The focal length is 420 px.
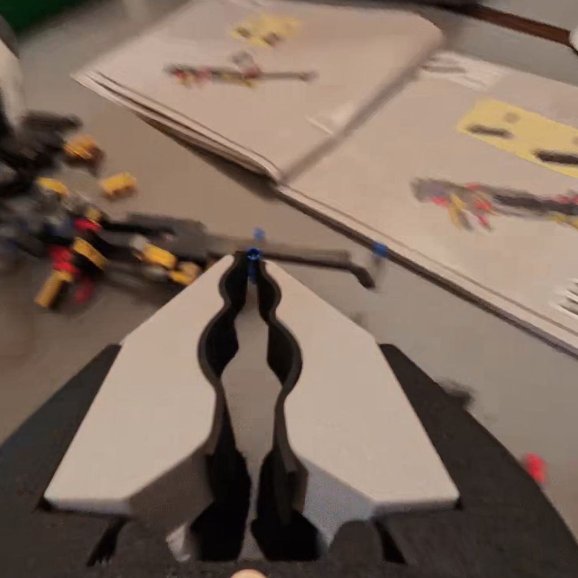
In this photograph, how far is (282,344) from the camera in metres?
0.10

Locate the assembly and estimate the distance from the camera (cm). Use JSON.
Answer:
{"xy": [145, 241], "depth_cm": 22.4}

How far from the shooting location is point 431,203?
0.861 feet

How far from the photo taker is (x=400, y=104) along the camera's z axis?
1.044 feet

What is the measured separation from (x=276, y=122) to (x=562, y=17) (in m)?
0.26

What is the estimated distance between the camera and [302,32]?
38.5 cm

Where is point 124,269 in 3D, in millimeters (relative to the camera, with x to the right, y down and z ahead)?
(-103, -11, 255)

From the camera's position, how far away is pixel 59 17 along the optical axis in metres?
0.47

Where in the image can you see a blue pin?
(251, 256)

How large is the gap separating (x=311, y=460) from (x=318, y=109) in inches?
11.35

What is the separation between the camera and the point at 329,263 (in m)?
0.21

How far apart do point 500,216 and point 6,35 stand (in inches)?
11.21

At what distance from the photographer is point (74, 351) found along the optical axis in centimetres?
22.4

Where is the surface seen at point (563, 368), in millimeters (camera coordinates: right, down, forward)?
(126, 37, 204)

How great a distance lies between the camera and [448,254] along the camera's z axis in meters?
0.24

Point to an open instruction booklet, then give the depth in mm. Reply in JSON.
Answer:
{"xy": [514, 197], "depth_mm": 260}
